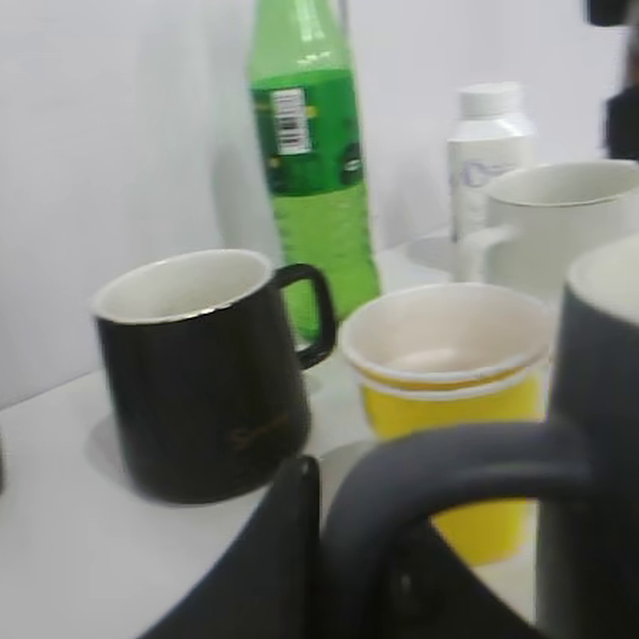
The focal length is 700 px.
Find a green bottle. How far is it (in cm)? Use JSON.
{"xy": [313, 159], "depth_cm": 38.7}
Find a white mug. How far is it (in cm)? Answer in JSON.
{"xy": [563, 235], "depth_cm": 34.0}
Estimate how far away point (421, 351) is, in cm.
26.6
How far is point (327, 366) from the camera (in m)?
0.404
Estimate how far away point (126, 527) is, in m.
0.302
